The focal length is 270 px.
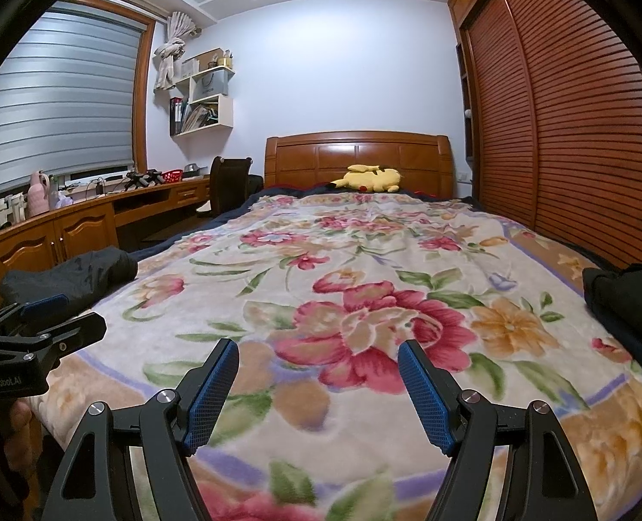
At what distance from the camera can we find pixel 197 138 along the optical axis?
2074mm

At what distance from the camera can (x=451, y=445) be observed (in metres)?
0.057

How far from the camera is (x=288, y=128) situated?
77.73 inches

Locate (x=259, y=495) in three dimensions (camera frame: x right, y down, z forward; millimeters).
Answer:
(-38, 144, 115)

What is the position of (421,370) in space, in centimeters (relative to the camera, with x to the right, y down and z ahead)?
(3.7, 4.1, 9.0)

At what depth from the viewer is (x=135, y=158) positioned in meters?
1.594

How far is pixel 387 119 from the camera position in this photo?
5.936 feet

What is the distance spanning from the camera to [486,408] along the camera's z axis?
0.206 ft

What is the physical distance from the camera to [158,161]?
180.2 centimetres

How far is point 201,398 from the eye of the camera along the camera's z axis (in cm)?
6.9

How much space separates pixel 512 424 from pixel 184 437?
0.099 m

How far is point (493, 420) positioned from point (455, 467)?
22 mm

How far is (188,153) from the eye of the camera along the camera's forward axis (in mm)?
2112

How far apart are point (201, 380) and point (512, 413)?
10.4cm

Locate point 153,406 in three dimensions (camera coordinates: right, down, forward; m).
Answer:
(-0.050, 0.043, 0.060)
